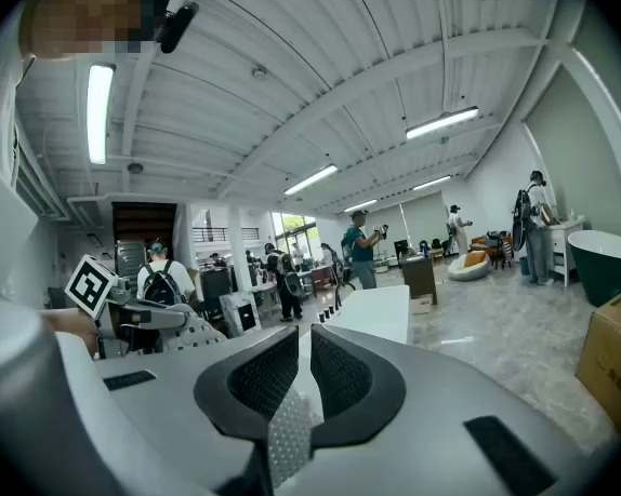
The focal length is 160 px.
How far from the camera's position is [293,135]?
179.9 centimetres

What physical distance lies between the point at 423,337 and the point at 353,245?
153.8 centimetres

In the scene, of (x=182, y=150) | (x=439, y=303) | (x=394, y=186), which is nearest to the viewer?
(x=182, y=150)

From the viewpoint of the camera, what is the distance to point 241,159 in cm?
226.9

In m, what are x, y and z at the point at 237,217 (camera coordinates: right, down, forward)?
(-1.563, -0.645, 3.294)

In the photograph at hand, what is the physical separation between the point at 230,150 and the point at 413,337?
3.42 m

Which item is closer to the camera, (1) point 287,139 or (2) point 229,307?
(1) point 287,139

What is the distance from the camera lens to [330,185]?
145.11 inches

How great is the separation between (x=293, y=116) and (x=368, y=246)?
205.7 centimetres

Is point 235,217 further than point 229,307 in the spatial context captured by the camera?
Yes

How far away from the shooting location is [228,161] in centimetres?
221.7

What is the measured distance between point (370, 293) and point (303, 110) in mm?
2410

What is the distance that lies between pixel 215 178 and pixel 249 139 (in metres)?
1.13

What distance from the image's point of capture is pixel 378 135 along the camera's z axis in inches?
91.80

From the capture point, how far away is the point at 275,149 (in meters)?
2.01

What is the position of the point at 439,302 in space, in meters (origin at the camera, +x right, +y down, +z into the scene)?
(2.116, 0.897, 2.212)

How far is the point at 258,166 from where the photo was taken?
8.422ft

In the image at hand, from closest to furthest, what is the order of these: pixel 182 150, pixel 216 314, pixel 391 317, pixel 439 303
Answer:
pixel 391 317 < pixel 182 150 < pixel 439 303 < pixel 216 314

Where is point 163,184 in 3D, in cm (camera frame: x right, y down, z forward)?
(-242.4, -104.4, 205.3)

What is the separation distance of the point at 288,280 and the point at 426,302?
7.626ft

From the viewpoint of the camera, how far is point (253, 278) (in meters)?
3.35

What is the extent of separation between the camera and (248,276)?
10.451ft

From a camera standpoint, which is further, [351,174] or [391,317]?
[351,174]
